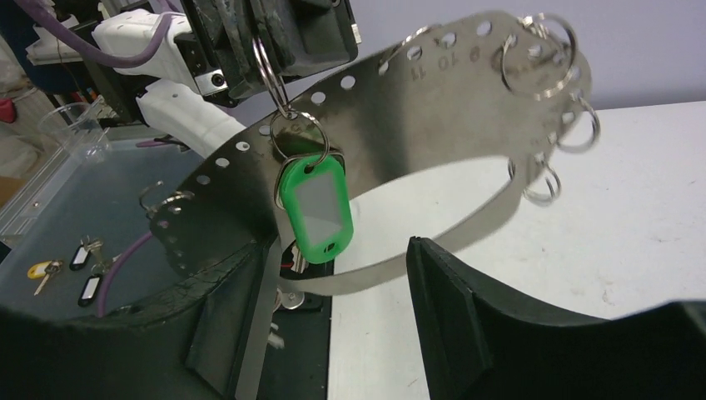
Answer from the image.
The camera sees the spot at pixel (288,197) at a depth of 14 centimeters.
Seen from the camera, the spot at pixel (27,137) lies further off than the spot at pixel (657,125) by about 142 centimeters.
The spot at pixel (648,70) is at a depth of 61 centimeters.
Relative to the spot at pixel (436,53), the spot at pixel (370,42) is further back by 44 centimeters.
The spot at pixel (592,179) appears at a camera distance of 53 centimeters.
